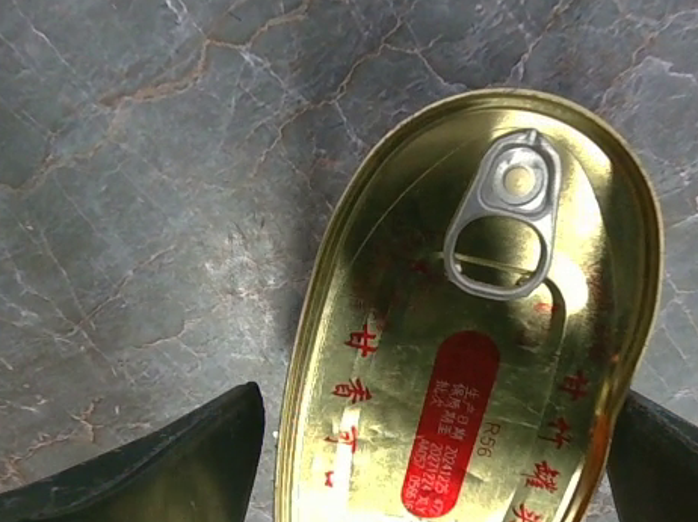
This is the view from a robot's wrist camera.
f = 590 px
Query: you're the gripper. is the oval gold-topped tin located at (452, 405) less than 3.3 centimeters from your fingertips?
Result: yes
